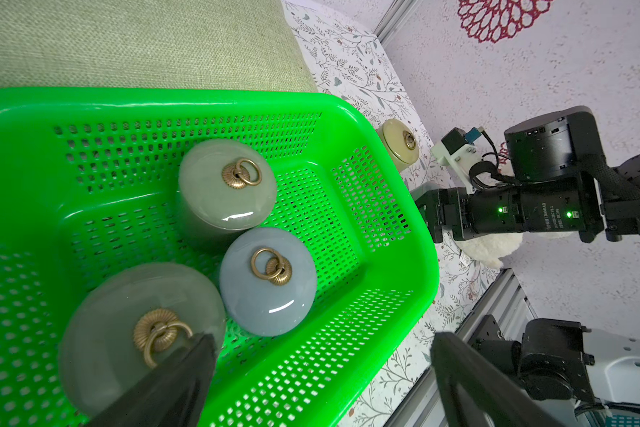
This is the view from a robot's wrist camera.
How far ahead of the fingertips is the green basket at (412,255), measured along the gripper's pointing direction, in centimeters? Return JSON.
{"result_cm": 19.1}

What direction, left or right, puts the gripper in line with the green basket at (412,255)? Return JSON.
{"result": "right"}

